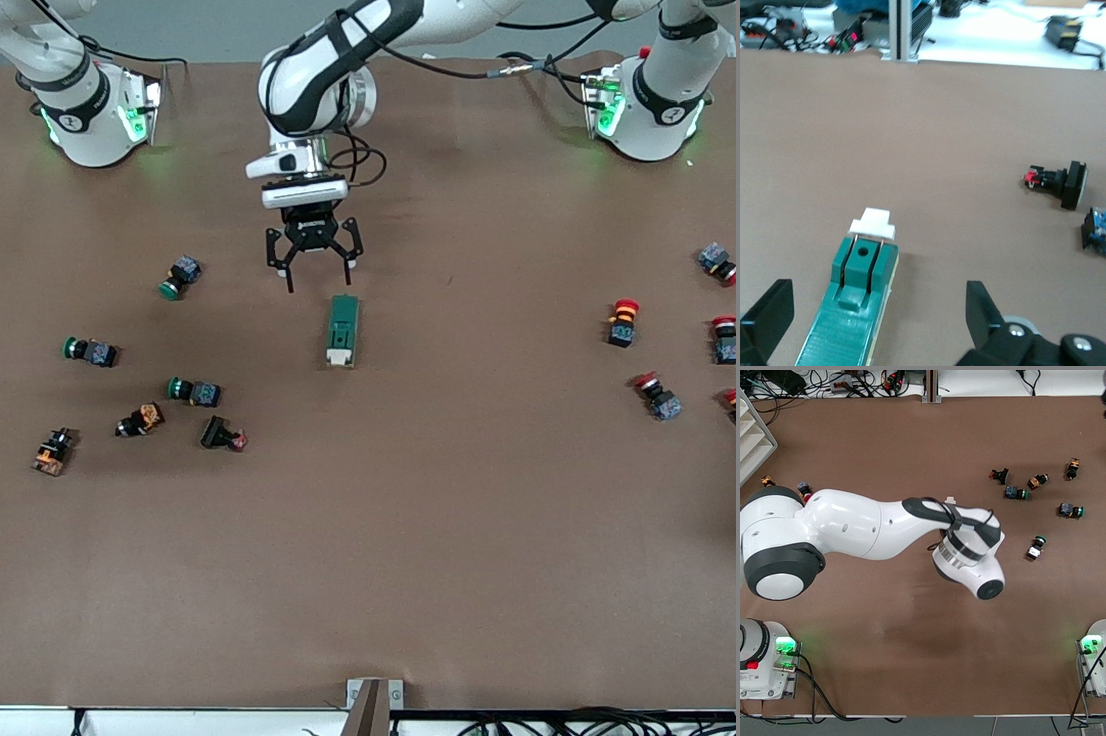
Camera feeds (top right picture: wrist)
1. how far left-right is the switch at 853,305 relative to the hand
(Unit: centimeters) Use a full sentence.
Seen from the wrist camera, the switch at 853,305 is offset from the fingertips by 2.2 centimeters left.
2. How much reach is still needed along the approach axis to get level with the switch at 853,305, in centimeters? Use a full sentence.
The approach depth from the fingertips to the switch at 853,305 is about 4.8 centimeters.
